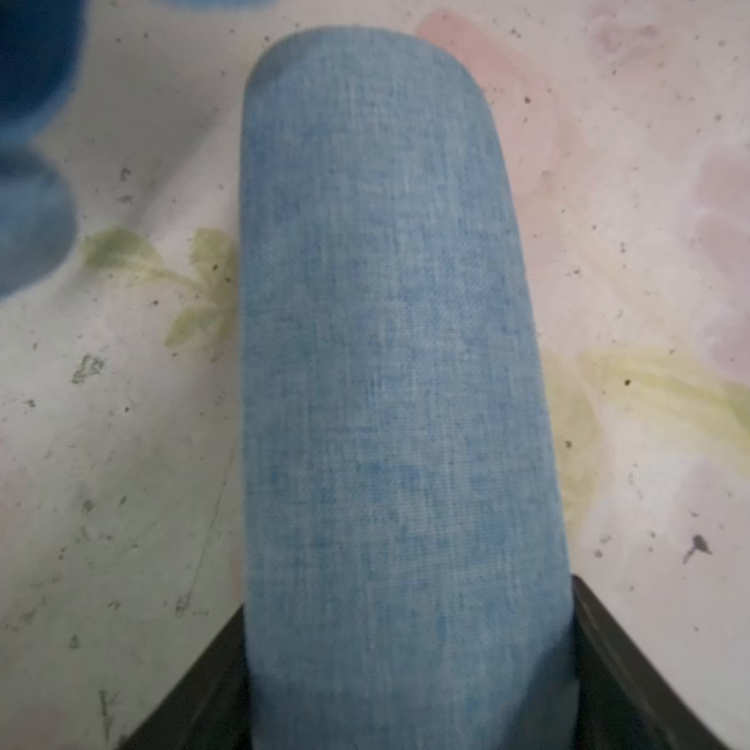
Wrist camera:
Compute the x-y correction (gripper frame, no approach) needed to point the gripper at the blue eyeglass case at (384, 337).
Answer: left 7 millimeters; up 57 millimeters
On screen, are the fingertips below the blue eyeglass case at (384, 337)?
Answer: yes
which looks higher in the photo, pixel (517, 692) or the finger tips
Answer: the finger tips
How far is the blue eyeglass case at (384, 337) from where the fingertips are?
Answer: approximately 58 millimeters
